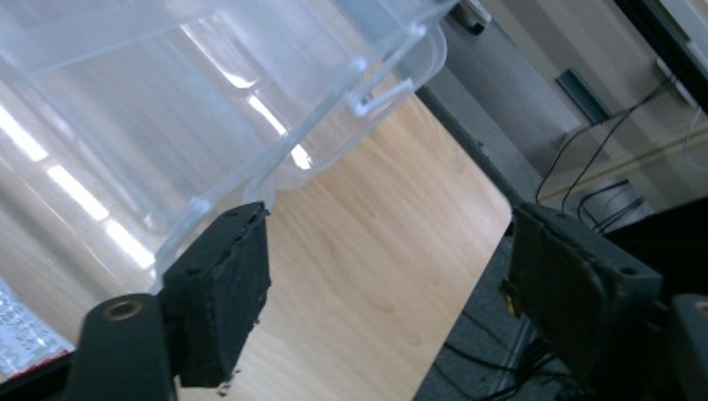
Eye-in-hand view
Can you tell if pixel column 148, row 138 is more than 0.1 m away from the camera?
yes
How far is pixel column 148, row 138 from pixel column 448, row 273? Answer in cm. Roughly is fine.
32 cm
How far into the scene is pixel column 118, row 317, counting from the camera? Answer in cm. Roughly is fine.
6 cm
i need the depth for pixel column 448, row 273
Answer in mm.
411 mm
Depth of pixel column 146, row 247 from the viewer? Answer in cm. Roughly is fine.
28 cm
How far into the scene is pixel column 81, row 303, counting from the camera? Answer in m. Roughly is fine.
0.25 m
